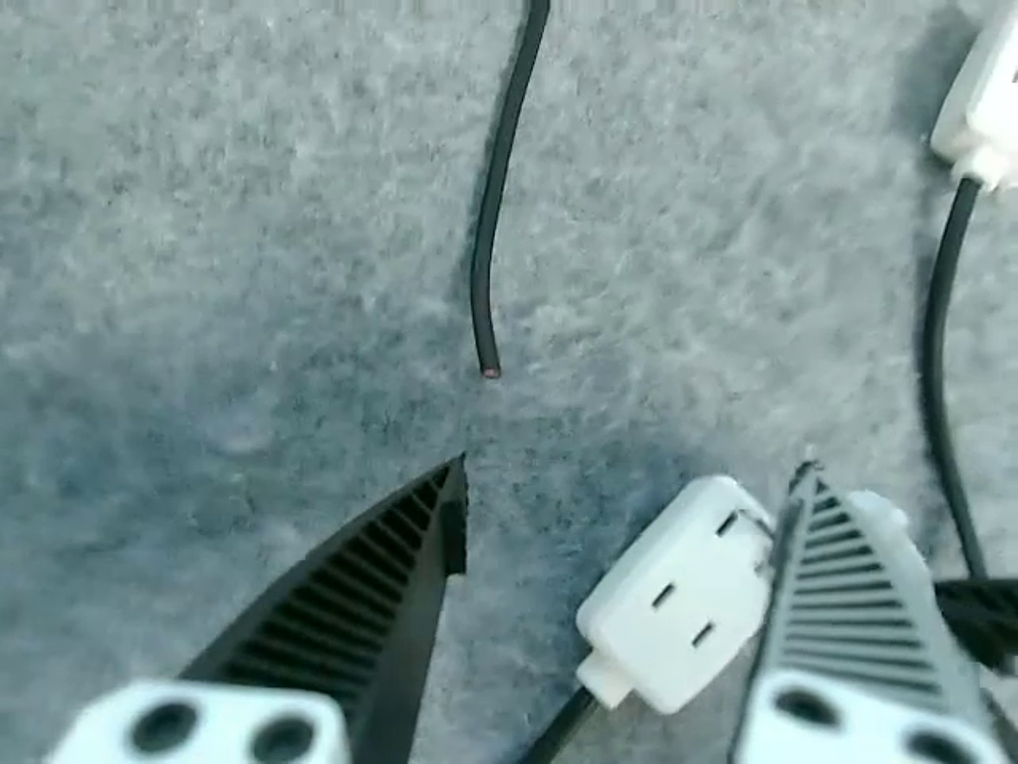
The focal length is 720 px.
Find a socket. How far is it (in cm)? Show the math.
Location: (676, 613)
Opposite edges: (595, 697), (765, 510)
Size in pixels = sqrt((765 - 595)^2 + (697 - 510)^2) = 253 px
True size ≈ 6.1 cm
Depth = focal length * true size / size in pixels = 720 * 6.1 / 253 = 17.4 cm
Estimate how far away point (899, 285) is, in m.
0.195
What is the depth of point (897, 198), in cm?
20.5
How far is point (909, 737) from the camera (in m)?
0.067
